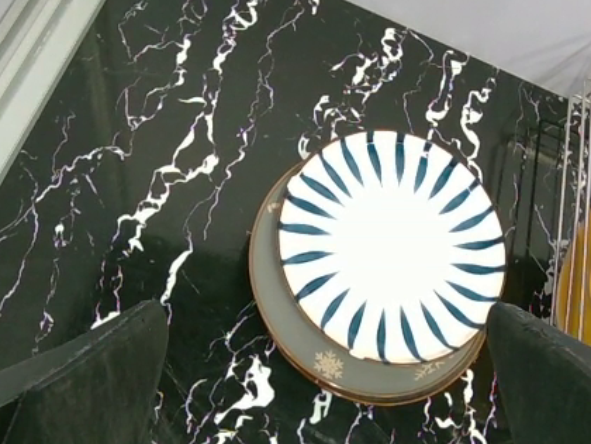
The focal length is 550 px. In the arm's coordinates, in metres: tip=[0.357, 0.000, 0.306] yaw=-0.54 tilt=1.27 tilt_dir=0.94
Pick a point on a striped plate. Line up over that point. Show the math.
Striped plate: pixel (390, 233)
Where the gripper would land: (219, 417)
Offset right in the picture ~ 0.127 m
Offset up in the picture ~ 0.152 m
Picture right, in the arm's axes = (cos(yaw), sin(yaw)) = (cos(-0.54), sin(-0.54)) = (0.858, -0.514)
Picture up, in the arm's axes = (-sin(yaw), cos(yaw)) = (0.514, 0.858)
Move = offset right * picture right + offset up * picture up = 0.127 * (0.858, -0.514) + 0.152 * (0.514, 0.858) = (0.187, 0.065) m
New position = tip + move = (0.357, 0.000) + (0.187, 0.065) = (0.544, 0.065) m
Distance to move = sqrt(0.187**2 + 0.065**2) = 0.198 m
Lined up before moving (within 0.02 m)? 0.198 >= 0.02, so no
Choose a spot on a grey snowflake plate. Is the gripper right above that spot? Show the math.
Grey snowflake plate: pixel (366, 381)
Where the gripper would land: (219, 417)
Offset right in the picture ~ 0.106 m
Offset up in the picture ~ 0.027 m
Picture right, in the arm's axes = (cos(yaw), sin(yaw)) = (cos(-0.54), sin(-0.54)) = (0.858, -0.514)
Picture up, in the arm's axes = (-sin(yaw), cos(yaw)) = (0.514, 0.858)
Move = offset right * picture right + offset up * picture up = 0.106 * (0.858, -0.514) + 0.027 * (0.514, 0.858) = (0.105, -0.031) m
New position = tip + move = (0.357, 0.000) + (0.105, -0.031) = (0.462, -0.031) m
Distance to move = sqrt(0.105**2 + (-0.031)**2) = 0.109 m
Lined up (within 0.02 m)? 0.109 >= 0.02, so no
